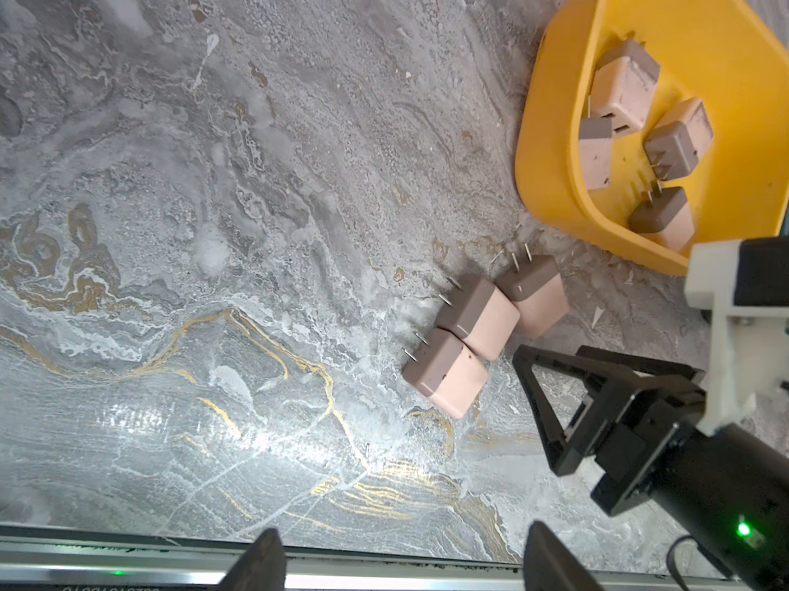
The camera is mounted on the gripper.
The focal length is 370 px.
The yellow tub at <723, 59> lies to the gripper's right.
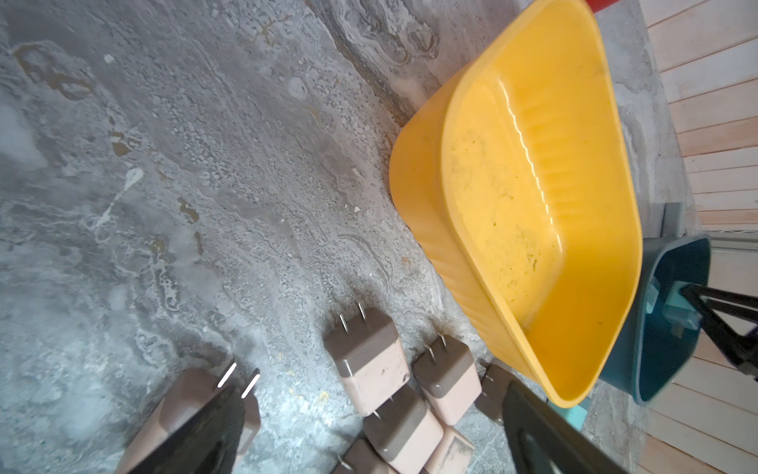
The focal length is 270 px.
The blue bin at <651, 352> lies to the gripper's right.
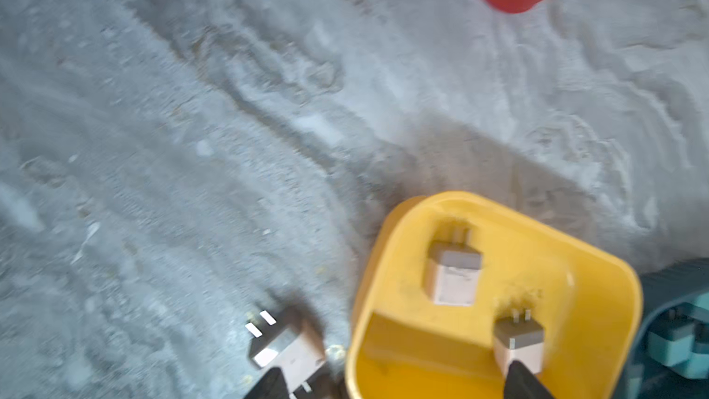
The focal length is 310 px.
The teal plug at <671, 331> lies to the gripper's right.
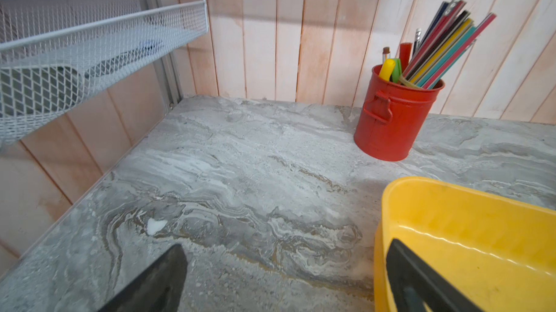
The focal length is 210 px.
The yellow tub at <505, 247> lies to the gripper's right.
